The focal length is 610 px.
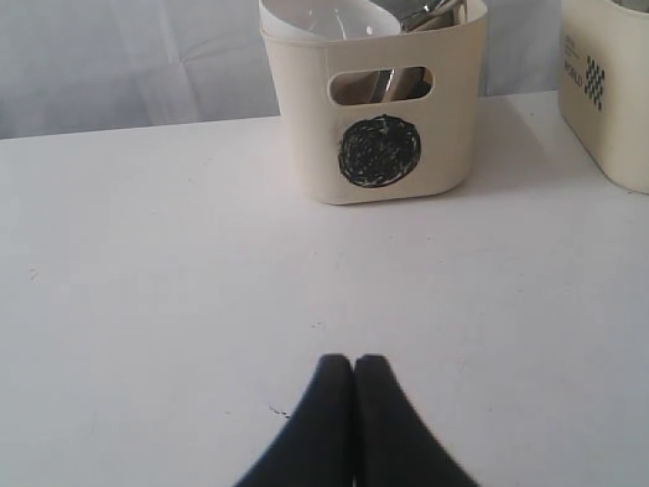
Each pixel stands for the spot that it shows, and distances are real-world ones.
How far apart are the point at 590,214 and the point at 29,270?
481mm

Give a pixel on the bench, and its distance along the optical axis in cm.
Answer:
[136,337], 44.1 cm

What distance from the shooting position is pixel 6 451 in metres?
0.363

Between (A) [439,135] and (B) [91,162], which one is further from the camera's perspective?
(B) [91,162]

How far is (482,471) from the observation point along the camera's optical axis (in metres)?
0.316

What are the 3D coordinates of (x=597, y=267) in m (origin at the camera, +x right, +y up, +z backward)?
(0.207, -0.018, -0.458)

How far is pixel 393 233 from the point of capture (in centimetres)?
52.6

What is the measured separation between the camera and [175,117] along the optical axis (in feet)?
2.806

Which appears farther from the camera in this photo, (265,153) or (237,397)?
(265,153)

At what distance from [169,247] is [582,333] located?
343mm

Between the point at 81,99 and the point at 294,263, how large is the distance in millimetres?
516

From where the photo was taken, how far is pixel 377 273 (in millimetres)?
478

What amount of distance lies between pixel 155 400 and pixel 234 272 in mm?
139

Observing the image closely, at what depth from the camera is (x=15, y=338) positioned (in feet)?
1.488

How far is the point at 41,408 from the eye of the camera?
1.284ft

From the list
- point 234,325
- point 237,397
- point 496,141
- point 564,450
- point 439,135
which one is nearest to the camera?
point 564,450

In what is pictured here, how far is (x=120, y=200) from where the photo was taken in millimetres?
628

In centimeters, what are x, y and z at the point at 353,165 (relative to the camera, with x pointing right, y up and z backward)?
(2.6, 6.9, -53.9)
